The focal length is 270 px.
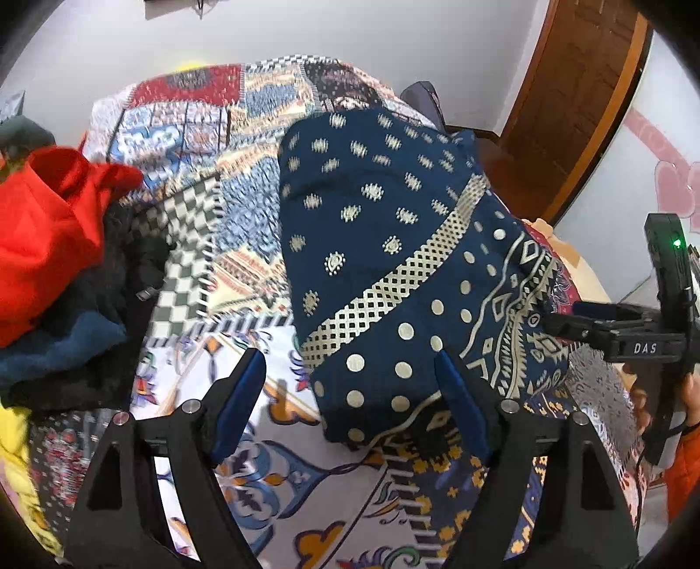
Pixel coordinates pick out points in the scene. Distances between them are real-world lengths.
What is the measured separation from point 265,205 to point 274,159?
0.070 meters

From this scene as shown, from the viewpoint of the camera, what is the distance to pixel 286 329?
0.172 meters

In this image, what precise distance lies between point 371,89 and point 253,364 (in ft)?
1.871

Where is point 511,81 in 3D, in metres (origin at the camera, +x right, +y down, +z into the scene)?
(1.194, -1.488, 1.283)

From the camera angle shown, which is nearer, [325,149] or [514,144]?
[325,149]

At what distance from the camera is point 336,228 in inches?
5.86

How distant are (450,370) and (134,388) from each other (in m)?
0.215

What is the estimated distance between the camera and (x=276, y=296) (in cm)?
18.7

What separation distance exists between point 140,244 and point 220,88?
417 mm

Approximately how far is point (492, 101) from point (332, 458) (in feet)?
7.302

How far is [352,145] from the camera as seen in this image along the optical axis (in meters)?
0.163

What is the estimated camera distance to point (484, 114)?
60.79 inches

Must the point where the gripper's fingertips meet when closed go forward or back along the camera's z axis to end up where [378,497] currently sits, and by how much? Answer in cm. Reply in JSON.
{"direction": "back", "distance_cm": 2.3}

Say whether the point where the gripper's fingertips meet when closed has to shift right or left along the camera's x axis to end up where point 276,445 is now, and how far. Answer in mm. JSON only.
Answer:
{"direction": "left", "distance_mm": 40}

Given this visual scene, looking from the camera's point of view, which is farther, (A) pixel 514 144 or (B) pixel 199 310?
(A) pixel 514 144

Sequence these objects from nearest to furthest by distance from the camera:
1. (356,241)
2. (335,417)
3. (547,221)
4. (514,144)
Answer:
(335,417) < (356,241) < (547,221) < (514,144)

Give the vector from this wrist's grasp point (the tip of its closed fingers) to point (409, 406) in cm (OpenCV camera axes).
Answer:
(2.9, 2.5, -1.3)

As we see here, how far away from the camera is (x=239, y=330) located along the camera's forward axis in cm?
17.0

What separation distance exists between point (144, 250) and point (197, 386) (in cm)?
16.3

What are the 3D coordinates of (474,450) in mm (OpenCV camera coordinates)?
(39, 53, 66)

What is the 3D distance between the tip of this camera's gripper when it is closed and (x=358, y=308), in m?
0.023

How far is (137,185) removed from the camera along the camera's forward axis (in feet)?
0.658

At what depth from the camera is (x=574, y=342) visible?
0.522 feet

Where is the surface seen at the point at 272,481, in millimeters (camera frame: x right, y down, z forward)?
(-41, 106, 110)

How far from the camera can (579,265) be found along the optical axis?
0.292m

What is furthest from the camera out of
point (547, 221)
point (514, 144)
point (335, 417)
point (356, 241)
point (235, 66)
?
point (514, 144)
